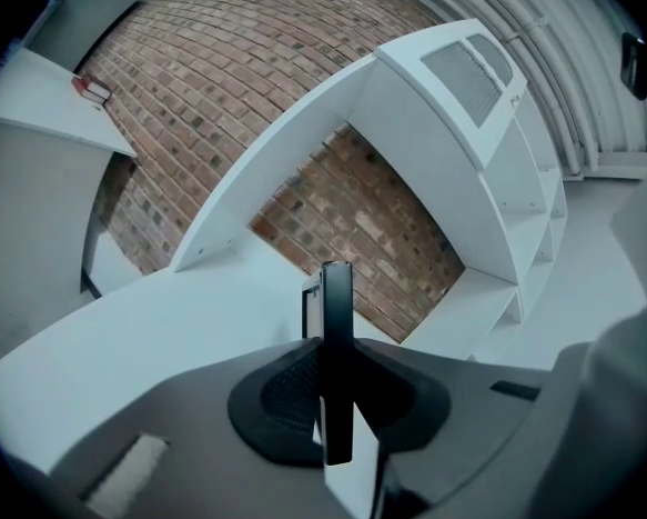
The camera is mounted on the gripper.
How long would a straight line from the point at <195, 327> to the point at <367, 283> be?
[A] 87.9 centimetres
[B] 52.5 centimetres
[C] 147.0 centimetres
B
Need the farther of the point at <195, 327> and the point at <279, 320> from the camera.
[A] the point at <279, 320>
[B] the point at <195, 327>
A
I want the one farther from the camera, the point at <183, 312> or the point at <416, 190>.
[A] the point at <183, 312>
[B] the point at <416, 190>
B
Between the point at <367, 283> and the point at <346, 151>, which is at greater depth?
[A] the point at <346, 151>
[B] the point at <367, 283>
B
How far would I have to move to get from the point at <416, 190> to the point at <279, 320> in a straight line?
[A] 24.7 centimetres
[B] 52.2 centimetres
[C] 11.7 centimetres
B
